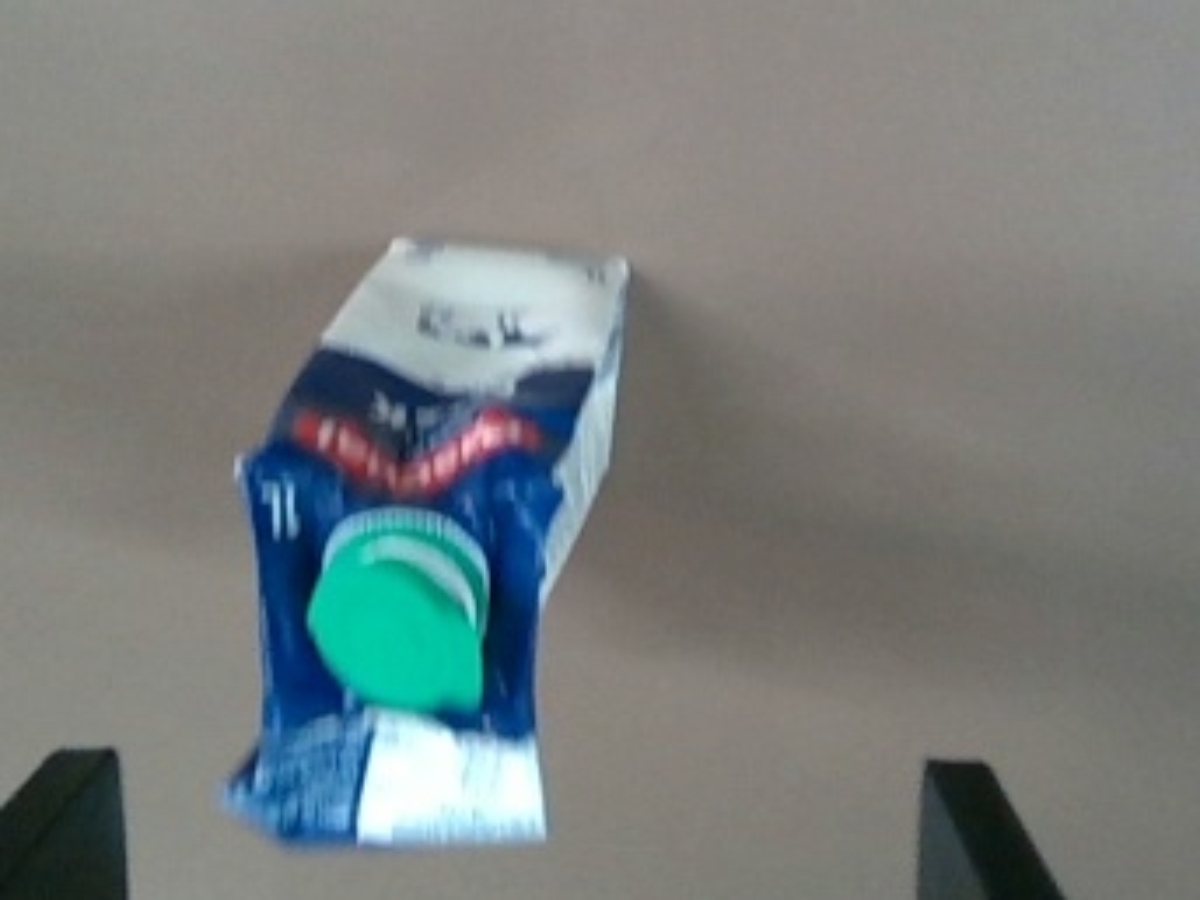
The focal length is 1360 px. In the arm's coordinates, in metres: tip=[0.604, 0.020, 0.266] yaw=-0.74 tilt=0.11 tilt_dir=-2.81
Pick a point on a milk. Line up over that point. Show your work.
Milk: pixel (428, 544)
Going straight down, the gripper lands at: (610, 397)
Error right in the image ≈ -0.028 m
Error up in the image ≈ -0.003 m
Image right, in the arm's axes = (cos(yaw), sin(yaw)) = (cos(-0.74), sin(-0.74)) = (0.738, -0.674)
Image up, in the arm's axes = (-sin(yaw), cos(yaw)) = (0.674, 0.738)
Move = error right × image right + error up × image up = -0.028 × (0.738, -0.674) + (-0.003) × (0.674, 0.738) = (-0.023, 0.017) m
Target = tip + move = (0.604, 0.020) + (-0.023, 0.017) = (0.581, 0.037) m
Length of the move = √((-0.023)² + 0.017²) = 0.029 m
Lined up before the move (within 0.02 m)? 0.029 ≥ 0.02, so no
